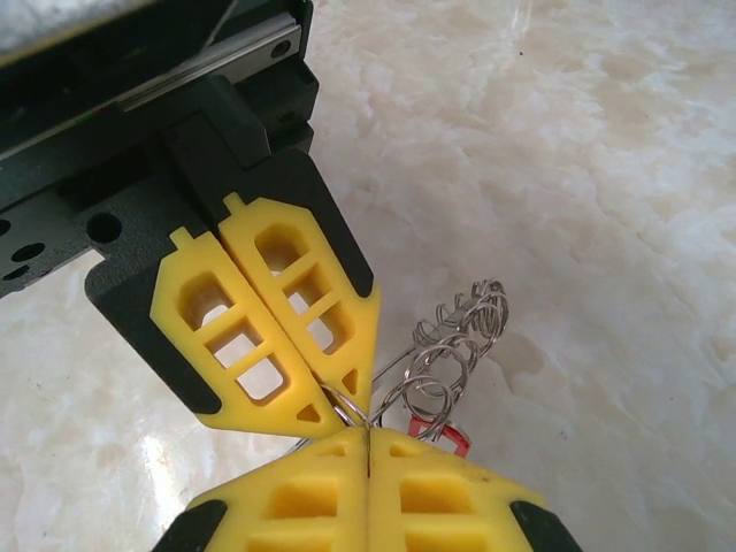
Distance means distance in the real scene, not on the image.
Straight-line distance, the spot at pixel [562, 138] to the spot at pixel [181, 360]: 319 mm.
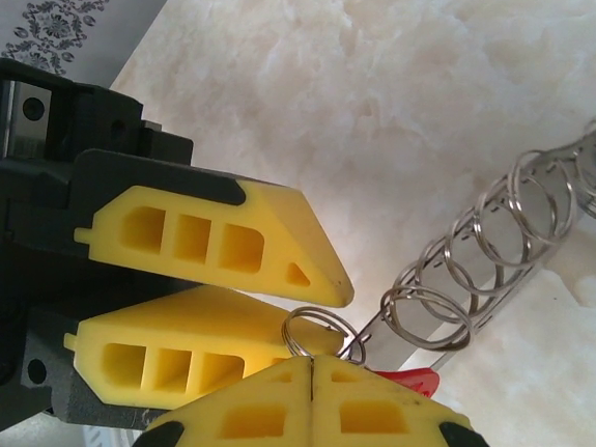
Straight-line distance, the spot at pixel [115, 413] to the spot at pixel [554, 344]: 177 mm.
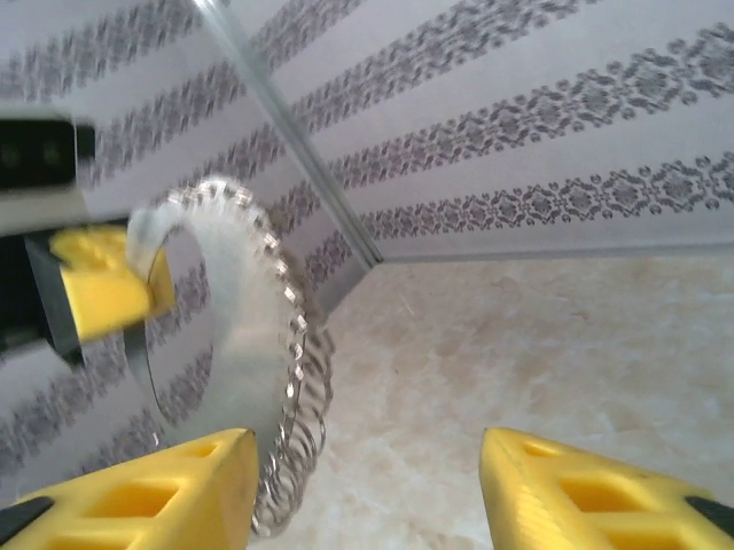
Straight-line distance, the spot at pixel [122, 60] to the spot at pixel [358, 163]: 440 mm.
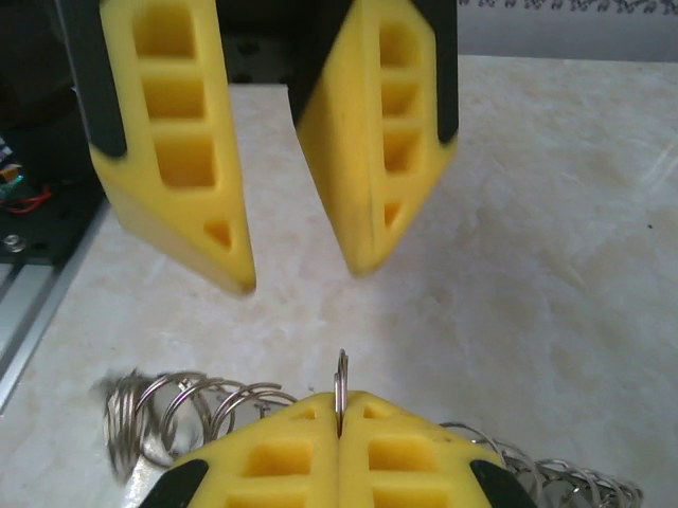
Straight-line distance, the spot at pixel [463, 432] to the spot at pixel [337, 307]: 110 mm.
